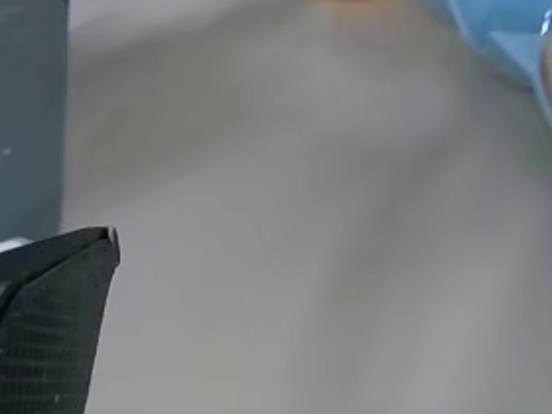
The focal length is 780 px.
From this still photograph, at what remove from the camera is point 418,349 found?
0.20 metres

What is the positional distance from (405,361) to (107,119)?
0.15 metres

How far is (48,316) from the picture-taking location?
0.269 feet

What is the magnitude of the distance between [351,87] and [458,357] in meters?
0.11

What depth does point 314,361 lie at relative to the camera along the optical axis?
0.20m

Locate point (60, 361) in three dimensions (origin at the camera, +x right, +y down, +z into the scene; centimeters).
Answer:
(-2.2, 1.6, 8.5)

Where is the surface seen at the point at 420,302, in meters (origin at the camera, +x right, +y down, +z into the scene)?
(0.038, 0.025, 0.204)

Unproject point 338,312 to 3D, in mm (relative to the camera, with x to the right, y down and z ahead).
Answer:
(17, 28, 208)

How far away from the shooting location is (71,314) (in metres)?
0.09

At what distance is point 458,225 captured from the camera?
21.7cm

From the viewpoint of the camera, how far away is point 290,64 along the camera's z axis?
28.1 centimetres

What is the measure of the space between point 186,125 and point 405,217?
0.293ft

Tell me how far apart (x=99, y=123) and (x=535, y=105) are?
15.1 centimetres

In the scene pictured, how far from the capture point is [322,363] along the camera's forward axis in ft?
0.65

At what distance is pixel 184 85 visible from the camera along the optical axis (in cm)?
28.7

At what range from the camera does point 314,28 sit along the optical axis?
293 mm
